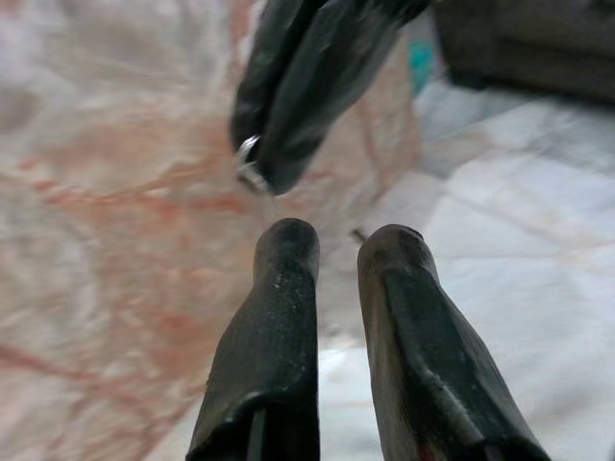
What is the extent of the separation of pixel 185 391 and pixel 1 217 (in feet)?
1.31

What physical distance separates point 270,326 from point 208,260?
532mm

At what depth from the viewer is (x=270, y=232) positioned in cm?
9.9

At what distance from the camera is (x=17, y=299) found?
1.344 ft

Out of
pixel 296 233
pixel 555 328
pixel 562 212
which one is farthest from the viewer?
pixel 562 212

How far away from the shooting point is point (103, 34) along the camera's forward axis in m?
0.37

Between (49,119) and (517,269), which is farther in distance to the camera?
(517,269)

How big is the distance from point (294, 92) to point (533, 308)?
3.006ft

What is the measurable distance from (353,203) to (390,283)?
72.1cm

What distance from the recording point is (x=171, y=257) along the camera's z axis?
1.725ft

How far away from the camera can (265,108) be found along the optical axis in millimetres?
121

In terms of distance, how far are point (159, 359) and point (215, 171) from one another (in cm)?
29.3

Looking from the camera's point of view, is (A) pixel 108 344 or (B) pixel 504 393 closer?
(B) pixel 504 393

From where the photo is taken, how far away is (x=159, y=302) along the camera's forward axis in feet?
1.77

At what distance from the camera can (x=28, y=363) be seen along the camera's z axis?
444 millimetres

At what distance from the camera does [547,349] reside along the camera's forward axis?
0.81 metres

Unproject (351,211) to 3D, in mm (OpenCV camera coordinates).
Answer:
(85, -43, 795)

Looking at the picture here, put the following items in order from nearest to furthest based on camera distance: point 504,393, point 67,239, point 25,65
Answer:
point 504,393 → point 25,65 → point 67,239

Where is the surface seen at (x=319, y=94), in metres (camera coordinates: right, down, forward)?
(0.003, -0.041, 0.114)

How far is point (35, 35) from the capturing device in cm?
33.8

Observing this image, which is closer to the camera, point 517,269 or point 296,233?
point 296,233

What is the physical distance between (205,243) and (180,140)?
154mm

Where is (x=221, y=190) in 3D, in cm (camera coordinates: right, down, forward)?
(-12.2, -5.9, 54.3)
